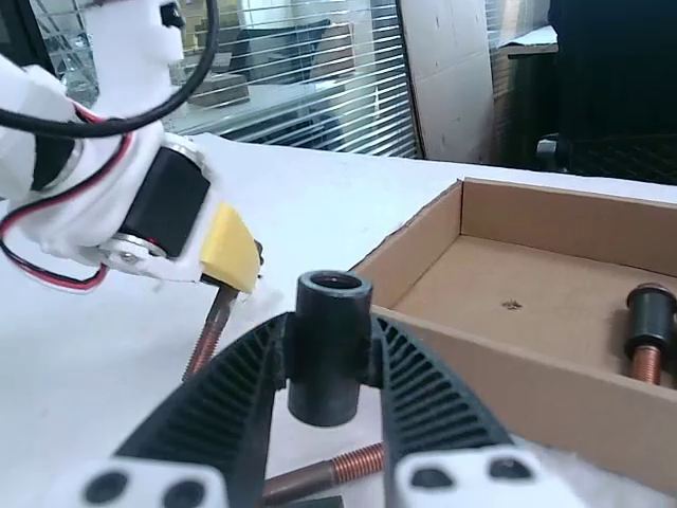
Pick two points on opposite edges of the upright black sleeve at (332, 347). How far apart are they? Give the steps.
True size ≈ 3.9 cm
Opposite edges: (332, 271), (332, 427)
Size in the image = 427 - 271 = 156 px
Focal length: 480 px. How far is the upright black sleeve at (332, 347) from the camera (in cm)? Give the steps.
Depth = focal length * true size / size in the image = 480 * 3.9 / 156 = 12.0 cm
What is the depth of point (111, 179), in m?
0.159
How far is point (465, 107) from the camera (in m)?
1.029
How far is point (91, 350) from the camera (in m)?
0.279
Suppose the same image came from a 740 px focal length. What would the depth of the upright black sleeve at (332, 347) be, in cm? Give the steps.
Depth = focal length * true size / size in the image = 740 * 3.9 / 156 = 18.5 cm
